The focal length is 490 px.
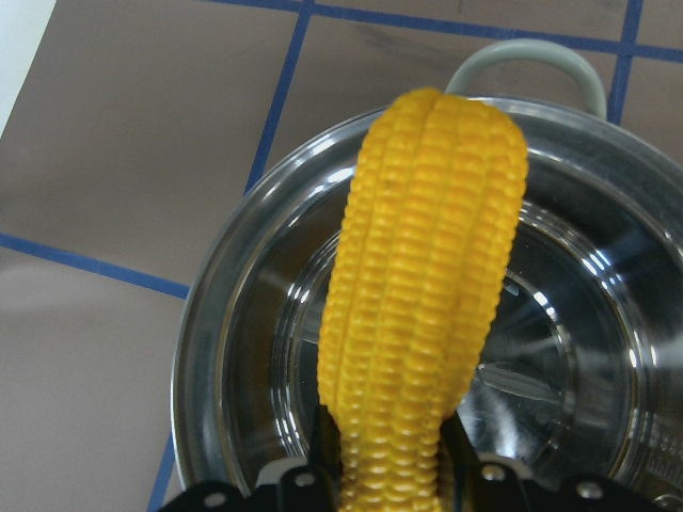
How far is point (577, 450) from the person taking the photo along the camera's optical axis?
0.858 ft

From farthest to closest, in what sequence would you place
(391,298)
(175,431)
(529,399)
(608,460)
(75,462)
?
(75,462) > (529,399) > (608,460) > (175,431) > (391,298)

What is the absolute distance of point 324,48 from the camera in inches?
15.33

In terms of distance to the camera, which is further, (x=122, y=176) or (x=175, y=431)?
(x=122, y=176)

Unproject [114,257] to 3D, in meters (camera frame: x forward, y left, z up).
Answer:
(0.388, 0.182, -0.002)

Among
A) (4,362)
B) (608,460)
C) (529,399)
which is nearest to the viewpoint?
(608,460)

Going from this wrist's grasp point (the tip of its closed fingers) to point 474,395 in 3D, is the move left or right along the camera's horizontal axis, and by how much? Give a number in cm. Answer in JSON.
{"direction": "right", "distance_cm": 6.2}

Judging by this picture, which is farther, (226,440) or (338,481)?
(226,440)

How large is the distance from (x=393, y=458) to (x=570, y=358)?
0.176 m

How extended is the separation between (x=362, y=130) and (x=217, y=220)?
18.9cm

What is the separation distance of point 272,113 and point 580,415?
296mm

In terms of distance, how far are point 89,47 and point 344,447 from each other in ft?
1.452

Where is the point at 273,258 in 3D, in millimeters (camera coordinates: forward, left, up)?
(244, 36, -2)

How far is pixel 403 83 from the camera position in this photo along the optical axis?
0.371 m

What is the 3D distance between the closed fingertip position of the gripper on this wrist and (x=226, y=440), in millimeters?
96

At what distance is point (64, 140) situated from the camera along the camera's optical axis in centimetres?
41.9

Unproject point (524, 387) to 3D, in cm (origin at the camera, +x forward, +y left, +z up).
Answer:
(27.9, -10.1, -7.5)

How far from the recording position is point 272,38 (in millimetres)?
400

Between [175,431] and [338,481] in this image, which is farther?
[175,431]

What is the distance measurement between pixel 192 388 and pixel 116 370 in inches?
7.21

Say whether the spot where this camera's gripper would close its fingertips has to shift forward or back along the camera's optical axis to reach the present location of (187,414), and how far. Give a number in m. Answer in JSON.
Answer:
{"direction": "forward", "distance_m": 0.057}

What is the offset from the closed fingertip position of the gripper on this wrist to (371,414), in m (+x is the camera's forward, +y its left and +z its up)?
(-0.029, 0.005, 0.016)

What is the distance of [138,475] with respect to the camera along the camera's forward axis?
35.1 centimetres

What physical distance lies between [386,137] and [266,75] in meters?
0.293

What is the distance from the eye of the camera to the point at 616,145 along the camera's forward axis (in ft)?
0.670

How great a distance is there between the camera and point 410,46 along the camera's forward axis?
37.6 centimetres

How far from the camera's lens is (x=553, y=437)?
0.271 metres
